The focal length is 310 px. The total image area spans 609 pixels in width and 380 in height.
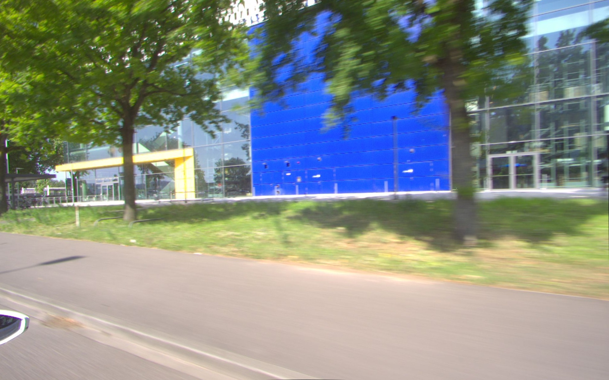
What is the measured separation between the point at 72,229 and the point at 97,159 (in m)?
34.7

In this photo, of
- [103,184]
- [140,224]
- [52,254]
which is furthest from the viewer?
[103,184]

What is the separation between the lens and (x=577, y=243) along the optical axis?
624 centimetres

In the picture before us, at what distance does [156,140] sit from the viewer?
53.2 metres

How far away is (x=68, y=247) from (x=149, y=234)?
213 centimetres

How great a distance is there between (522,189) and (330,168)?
1309cm

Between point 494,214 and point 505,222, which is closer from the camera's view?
point 505,222

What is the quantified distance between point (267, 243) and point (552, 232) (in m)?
6.64

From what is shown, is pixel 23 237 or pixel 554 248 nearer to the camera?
pixel 554 248

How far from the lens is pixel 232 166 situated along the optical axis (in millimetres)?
30115

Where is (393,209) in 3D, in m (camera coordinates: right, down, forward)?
(3.11, 0.47, 10.93)

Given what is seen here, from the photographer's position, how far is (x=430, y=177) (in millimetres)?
22005

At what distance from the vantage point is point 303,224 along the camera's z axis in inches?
389

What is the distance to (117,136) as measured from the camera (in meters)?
11.9

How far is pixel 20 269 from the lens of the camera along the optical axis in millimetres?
6033

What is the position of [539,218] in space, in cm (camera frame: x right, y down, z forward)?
(635, 61, 843)

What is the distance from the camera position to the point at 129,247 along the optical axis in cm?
794

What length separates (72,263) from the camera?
6392 mm

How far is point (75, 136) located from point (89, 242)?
5.52m

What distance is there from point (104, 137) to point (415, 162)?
1884cm

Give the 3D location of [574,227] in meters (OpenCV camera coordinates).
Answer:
(6.41, 0.73, 7.41)

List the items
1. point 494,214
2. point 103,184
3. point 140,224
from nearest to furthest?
point 494,214, point 140,224, point 103,184
